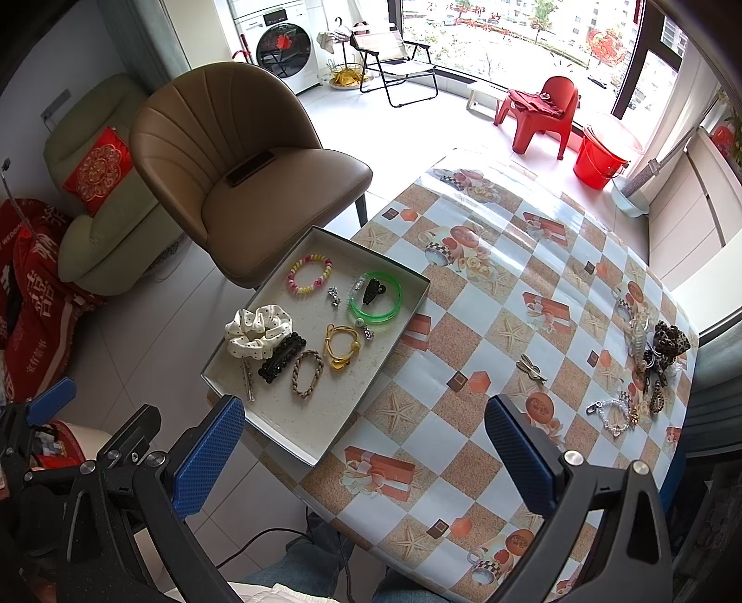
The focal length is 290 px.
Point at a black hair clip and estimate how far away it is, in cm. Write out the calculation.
Position in the image: (282, 357)
Endpoints: (262, 378), (300, 335)
Size in pixels = sqrt((300 - 262)^2 + (378 - 335)^2) = 57 px
True size: about 8.1 cm
Distance from the camera = focal length * true size / size in pixels = 290 * 8.1 / 57 = 41.2 cm
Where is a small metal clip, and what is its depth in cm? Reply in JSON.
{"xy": [531, 368], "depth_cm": 35.6}
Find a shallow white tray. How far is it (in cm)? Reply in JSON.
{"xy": [320, 445], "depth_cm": 33.9}
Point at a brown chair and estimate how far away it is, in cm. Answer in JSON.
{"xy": [260, 172], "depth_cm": 73.6}
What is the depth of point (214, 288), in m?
1.119
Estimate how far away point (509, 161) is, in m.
0.509
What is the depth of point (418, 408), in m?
0.353
